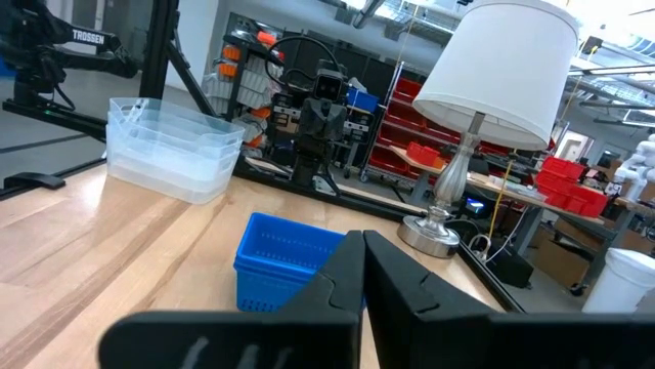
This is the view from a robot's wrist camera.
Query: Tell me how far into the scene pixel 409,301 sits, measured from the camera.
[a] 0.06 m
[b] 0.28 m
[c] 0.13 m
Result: [a]
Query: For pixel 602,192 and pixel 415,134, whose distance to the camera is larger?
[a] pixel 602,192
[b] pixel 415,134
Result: [b]
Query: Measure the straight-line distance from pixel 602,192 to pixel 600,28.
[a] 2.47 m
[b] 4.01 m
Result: [a]
